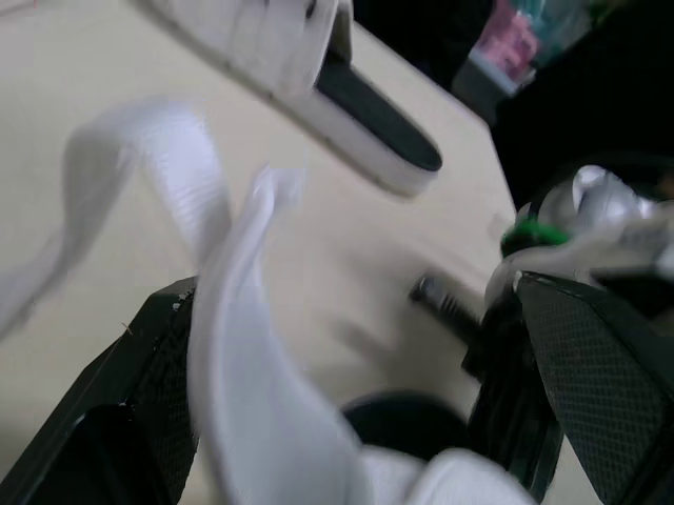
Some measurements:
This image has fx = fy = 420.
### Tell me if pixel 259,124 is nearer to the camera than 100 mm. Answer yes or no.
No.

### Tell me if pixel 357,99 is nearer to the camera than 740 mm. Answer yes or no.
Yes.

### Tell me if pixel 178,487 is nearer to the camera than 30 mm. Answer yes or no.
No.

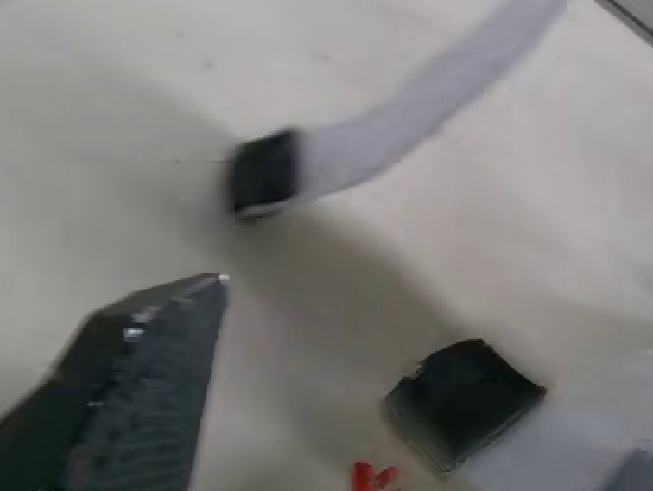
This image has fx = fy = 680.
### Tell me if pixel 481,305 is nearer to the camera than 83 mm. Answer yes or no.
No.

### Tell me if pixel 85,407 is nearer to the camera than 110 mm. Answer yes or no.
Yes.

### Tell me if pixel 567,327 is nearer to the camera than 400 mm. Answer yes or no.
Yes.

